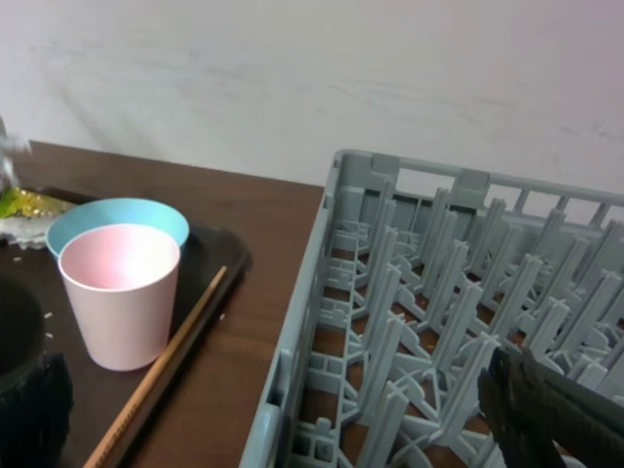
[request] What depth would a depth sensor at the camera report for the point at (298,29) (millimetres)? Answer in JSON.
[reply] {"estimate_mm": 529}
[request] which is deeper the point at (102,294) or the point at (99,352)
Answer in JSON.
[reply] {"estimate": "point at (99,352)"}
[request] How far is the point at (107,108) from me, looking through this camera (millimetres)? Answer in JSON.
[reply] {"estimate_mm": 594}
